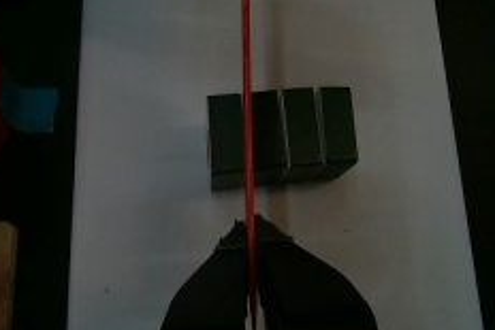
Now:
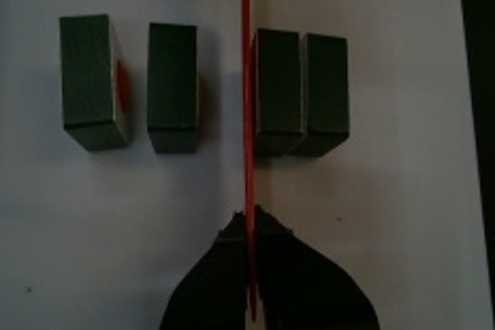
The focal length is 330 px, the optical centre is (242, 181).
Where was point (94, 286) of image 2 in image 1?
[168, 285]
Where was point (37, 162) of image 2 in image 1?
[127, 198]
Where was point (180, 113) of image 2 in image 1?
[232, 158]
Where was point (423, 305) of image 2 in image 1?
[413, 296]
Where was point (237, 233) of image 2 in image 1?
on the gripper
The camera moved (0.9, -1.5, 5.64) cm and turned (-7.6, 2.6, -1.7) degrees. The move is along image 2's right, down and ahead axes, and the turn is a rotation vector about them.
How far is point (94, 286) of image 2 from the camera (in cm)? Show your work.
Match in image 1: (168, 285)
Lens distortion: small, but non-square pixels can throw off triangulation
Depth by eye ≈ 13.8 cm
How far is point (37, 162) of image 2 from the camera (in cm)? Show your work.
Match in image 1: (127, 198)
Lens distortion: small
With the camera's turn undone = (127, 198) rotated by (7.6, -2.6, 1.7) degrees = (110, 150)
Disparity in x = 110 - 37 = 73 px
Pixels from centre = 110 - 242 = -132 px
Depth = (focal length * move right - pixels from centre * move ahead) / disparity = (330 * 0.9 - (-132) * 5.64) / 73 = (297 - (-744.48)) / 73 = 1041.48 / 73 = 14.3 cm
